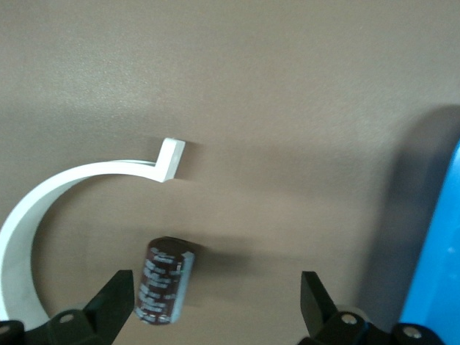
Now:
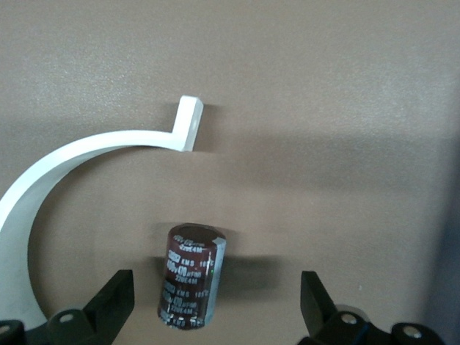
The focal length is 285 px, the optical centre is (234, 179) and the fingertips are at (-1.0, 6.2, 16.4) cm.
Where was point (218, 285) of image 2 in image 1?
[187, 290]
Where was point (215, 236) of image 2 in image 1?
[185, 250]
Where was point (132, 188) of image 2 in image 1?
[120, 205]
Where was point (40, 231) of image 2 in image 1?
[41, 239]
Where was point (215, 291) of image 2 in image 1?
[182, 294]
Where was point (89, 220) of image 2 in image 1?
[83, 231]
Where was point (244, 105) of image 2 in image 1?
[220, 144]
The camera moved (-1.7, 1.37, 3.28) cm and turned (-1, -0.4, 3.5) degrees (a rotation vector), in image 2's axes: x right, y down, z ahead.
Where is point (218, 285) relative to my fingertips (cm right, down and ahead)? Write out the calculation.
Same point in image 1: (187, 290)
Lens distortion: small
Corrected for the turn = (187, 290) rotated by (1, 0.4, -3.5) degrees = (196, 287)
Parallax in x = 196 - 218 = -22 px
Pixels from centre = 196 - 234 = -38 px
Depth = (focal length * move right - pixels from centre * move ahead) / parallax = (285 * (-1.7) - (-38) * 3.28) / (-22) = (-484.5 - (-124.64)) / (-22) = -359.86 / (-22) = 16.4 cm
Right of the camera = (x - centre x) * depth / focal length = (218 - 234) * 16.4 / 285 = -0.9 cm
Down from the camera = (y - centre y) * depth / focal length = (285 - 179) * 16.4 / 285 = 6.1 cm
Offset = (right, down, depth) - fingertips = (-0.9, 6.1, 16.4) - (-1.0, 6.2, 16.4) = (0.1, -0.1, 0.0) cm
Would closing now pinch that exact spot? yes
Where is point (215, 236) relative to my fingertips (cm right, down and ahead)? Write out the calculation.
Same point in image 1: (185, 250)
Lens distortion: small
Corrected for the turn = (185, 250) rotated by (1, 0.4, -3.5) degrees = (191, 247)
Parallax in x = 191 - 215 = -24 px
Pixels from centre = 191 - 234 = -43 px
Depth = (focal length * move right - pixels from centre * move ahead) / parallax = (285 * (-1.7) - (-43) * 3.28) / (-24) = (-484.5 - (-141.04)) / (-24) = -343.46 / (-24) = 14.3 cm
Right of the camera = (x - centre x) * depth / focal length = (215 - 234) * 14.3 / 285 = -1.0 cm
Down from the camera = (y - centre y) * depth / focal length = (236 - 179) * 14.3 / 285 = 2.9 cm
Offset = (right, down, depth) - fingertips = (-1.0, 2.9, 14.3) - (-1.0, 6.2, 16.4) = (0.0, -3.3, -2.1) cm
Would closing now pinch that exact spot? no
